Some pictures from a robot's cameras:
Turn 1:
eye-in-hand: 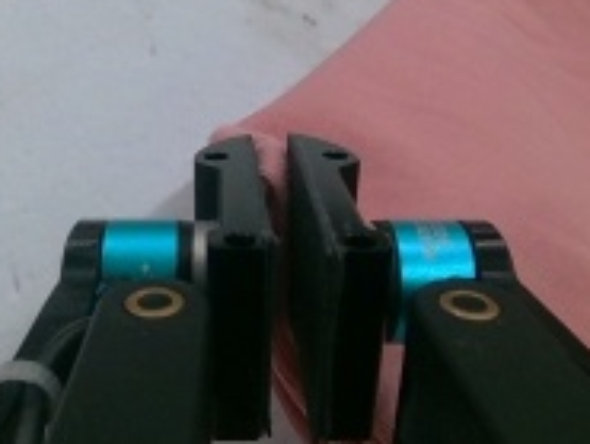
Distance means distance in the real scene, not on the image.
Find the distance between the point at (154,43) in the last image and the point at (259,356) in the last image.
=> 0.118 meters
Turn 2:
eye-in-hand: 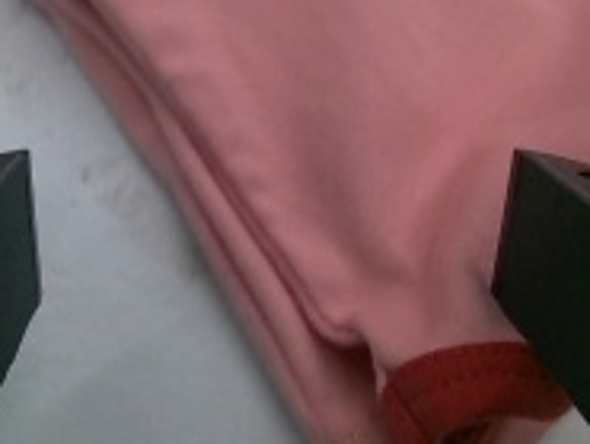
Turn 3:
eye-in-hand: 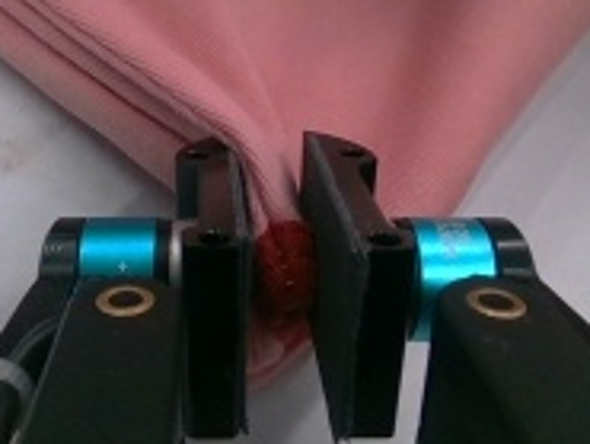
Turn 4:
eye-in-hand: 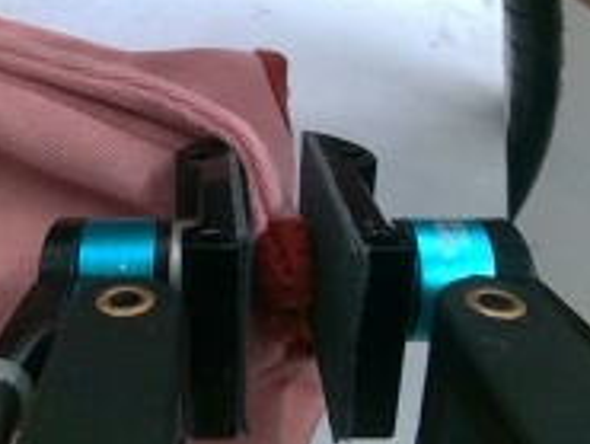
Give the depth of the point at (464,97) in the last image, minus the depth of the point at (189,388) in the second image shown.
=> 0.153 meters
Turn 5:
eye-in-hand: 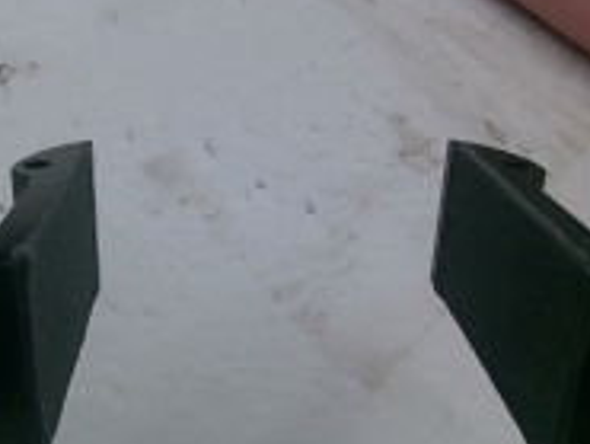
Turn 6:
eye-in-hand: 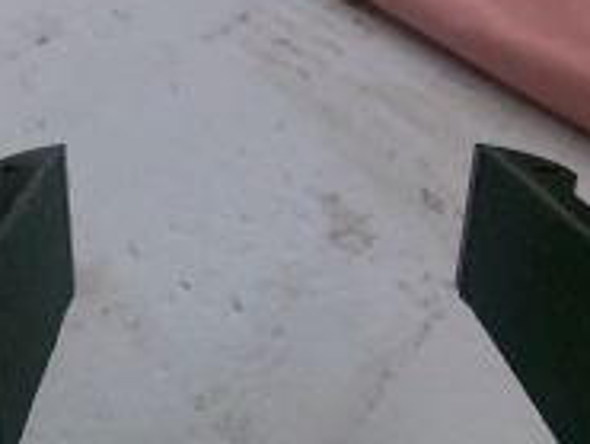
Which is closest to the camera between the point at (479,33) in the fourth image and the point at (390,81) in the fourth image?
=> the point at (390,81) in the fourth image
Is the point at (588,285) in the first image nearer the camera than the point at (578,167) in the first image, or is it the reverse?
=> the point at (588,285) in the first image
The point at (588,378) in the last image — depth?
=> 0.085 meters
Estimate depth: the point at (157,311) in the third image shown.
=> 0.066 meters
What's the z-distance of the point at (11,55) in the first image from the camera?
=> 0.167 meters
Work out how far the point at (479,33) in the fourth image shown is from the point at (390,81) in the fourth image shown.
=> 0.064 meters
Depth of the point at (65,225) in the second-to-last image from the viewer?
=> 0.087 meters
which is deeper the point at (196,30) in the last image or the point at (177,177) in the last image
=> the point at (196,30) in the last image
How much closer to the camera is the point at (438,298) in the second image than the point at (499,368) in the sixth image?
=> 0.083 meters
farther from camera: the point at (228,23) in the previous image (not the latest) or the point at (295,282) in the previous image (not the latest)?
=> the point at (228,23) in the previous image (not the latest)
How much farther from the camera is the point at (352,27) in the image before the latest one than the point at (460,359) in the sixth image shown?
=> 0.049 meters
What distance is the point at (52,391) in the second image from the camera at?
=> 0.108 meters
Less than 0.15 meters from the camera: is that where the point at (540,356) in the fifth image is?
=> yes
